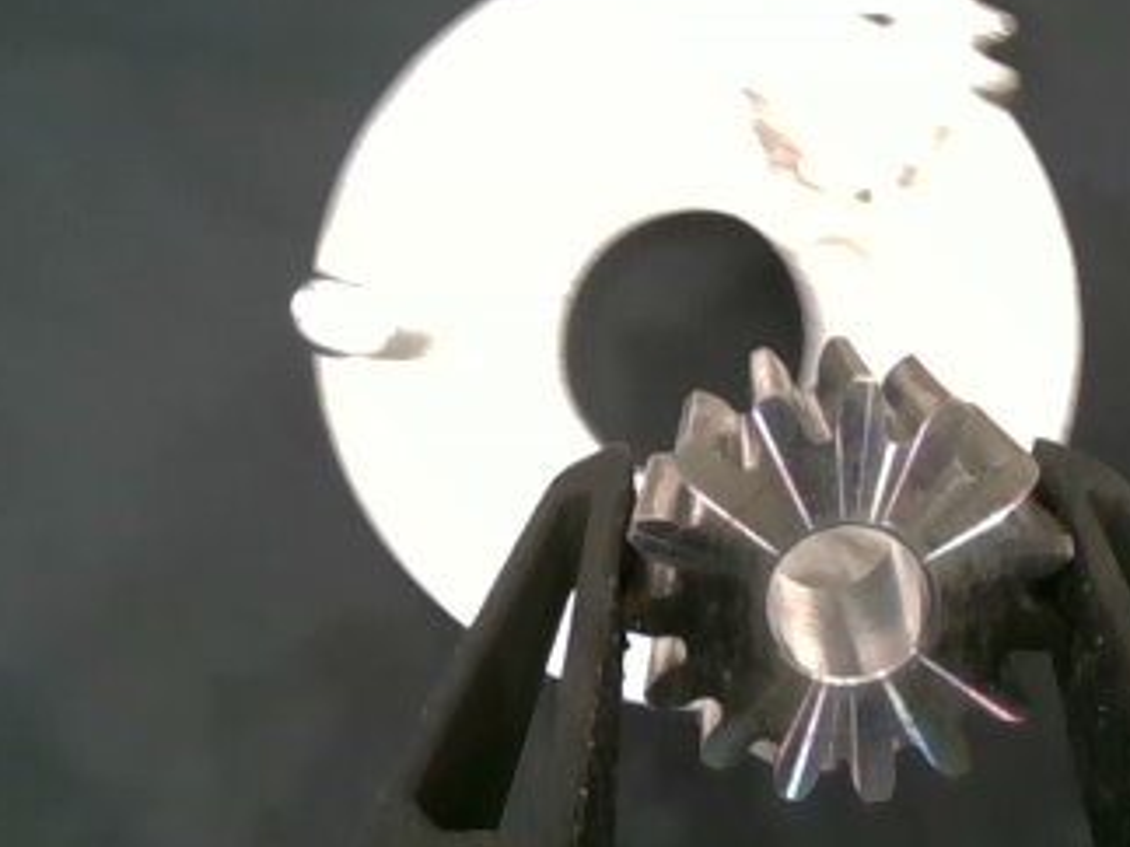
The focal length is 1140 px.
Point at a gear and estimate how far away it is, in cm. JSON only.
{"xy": [841, 530], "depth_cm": 10.5}
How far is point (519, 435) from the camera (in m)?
0.21
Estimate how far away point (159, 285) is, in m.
0.23
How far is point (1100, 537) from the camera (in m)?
0.10
